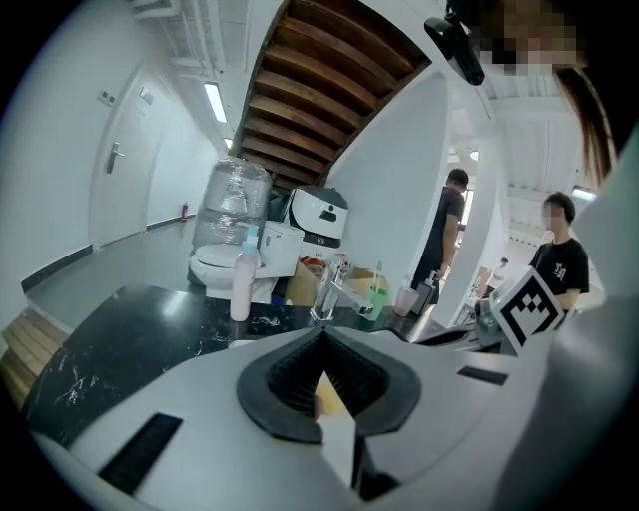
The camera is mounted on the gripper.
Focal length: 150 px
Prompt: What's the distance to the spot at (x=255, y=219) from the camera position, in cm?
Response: 116.5 cm

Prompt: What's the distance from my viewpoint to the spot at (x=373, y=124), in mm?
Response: 1418 mm

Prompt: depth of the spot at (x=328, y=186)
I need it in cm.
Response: 217.1 cm

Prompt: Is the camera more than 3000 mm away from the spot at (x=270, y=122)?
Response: no

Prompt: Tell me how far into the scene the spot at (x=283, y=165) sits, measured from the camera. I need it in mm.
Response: 2023 mm

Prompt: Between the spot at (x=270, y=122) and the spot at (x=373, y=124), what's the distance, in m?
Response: 1.231 m

